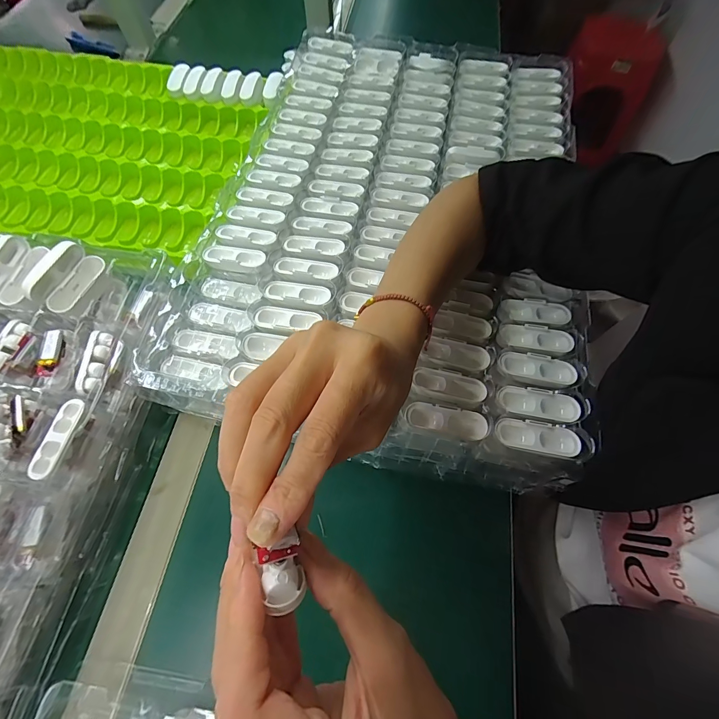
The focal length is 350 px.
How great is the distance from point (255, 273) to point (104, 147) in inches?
16.37

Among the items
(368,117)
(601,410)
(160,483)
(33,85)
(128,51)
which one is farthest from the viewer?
(128,51)

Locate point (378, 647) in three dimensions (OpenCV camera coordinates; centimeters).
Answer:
(0.8, 11.7, 14.3)

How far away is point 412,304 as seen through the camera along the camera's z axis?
24.0cm

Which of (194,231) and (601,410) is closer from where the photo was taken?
(601,410)

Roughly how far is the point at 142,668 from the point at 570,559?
1.265 ft

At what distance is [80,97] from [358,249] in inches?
22.83

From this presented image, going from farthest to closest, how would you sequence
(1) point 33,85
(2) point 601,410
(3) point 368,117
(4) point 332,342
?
(1) point 33,85
(3) point 368,117
(2) point 601,410
(4) point 332,342

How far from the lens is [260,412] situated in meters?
0.144

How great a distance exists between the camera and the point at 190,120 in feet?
1.885

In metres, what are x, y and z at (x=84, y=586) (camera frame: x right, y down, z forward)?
(-0.238, 0.197, 0.305)

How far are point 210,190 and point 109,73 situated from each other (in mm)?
337

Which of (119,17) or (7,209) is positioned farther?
(119,17)

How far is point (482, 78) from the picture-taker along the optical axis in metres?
0.499

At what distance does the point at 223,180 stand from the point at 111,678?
0.548m

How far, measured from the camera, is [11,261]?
33.8 centimetres

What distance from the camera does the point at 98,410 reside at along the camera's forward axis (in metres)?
0.319

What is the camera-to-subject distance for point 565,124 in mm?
454

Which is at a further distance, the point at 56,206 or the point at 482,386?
the point at 56,206

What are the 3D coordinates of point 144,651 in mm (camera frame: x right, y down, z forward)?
(-174, 236, 286)

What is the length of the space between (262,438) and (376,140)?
44.4cm

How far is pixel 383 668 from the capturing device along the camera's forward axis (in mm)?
140

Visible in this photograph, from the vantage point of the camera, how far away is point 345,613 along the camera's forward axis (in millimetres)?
145
